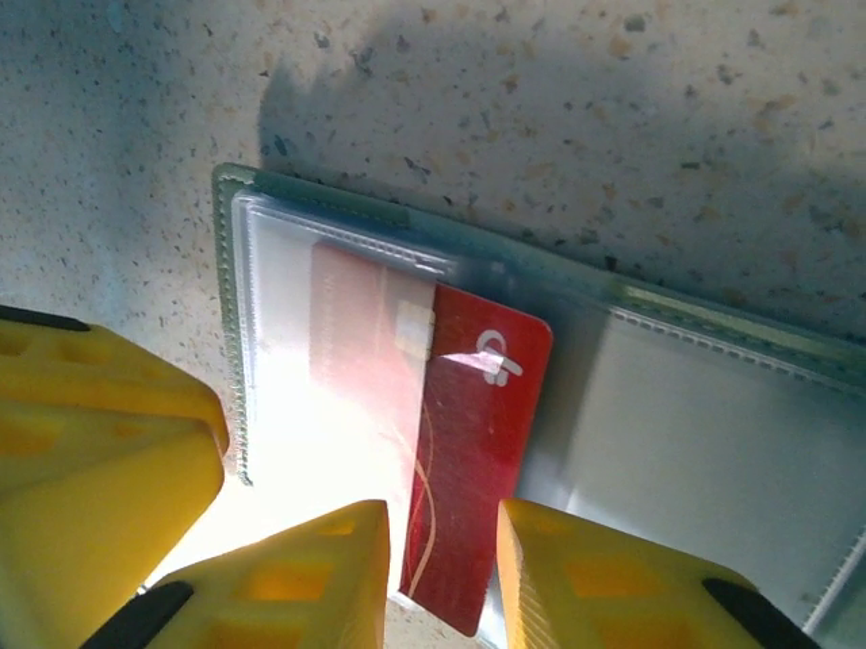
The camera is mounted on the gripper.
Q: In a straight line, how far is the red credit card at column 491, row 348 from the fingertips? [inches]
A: About 1.3 inches straight-line.
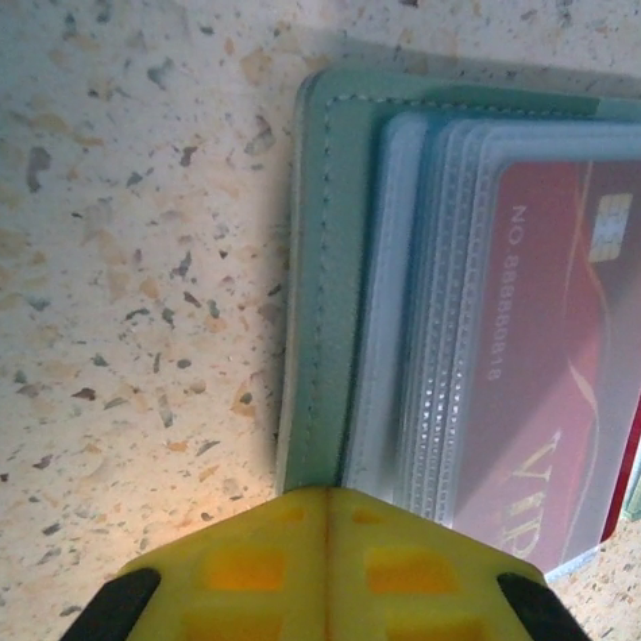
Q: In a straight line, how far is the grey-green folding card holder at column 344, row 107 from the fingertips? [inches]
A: About 2.6 inches straight-line.
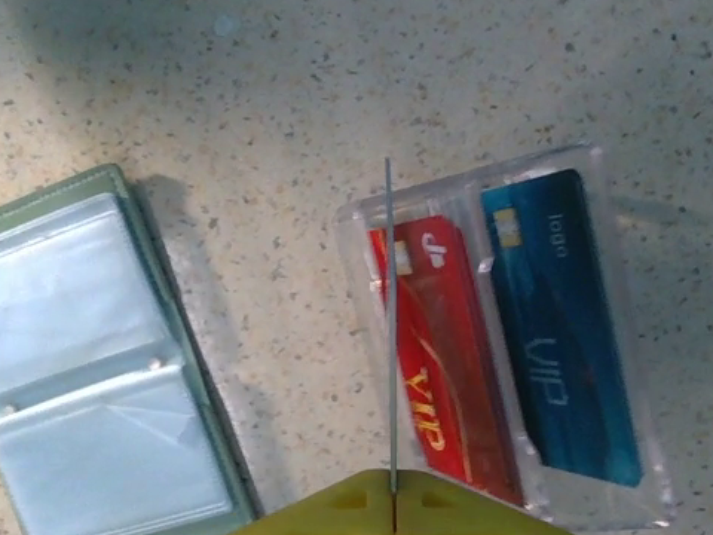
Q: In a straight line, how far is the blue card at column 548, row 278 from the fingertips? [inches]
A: About 3.4 inches straight-line.
